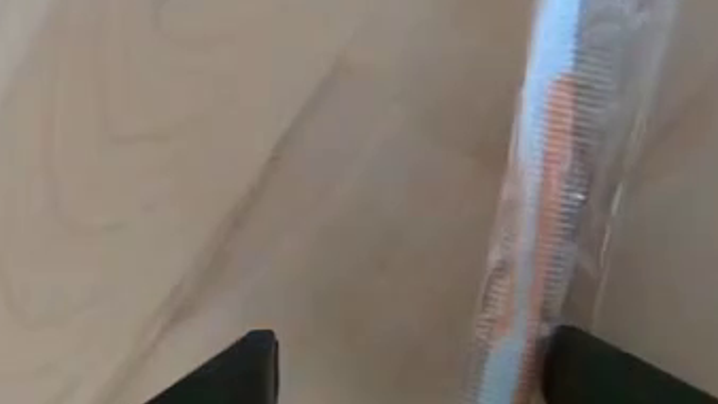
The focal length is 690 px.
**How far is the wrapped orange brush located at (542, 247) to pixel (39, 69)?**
80 millimetres

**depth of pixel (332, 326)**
102 millimetres

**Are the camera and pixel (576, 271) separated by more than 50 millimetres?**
yes

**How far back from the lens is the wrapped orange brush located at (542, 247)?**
91 millimetres

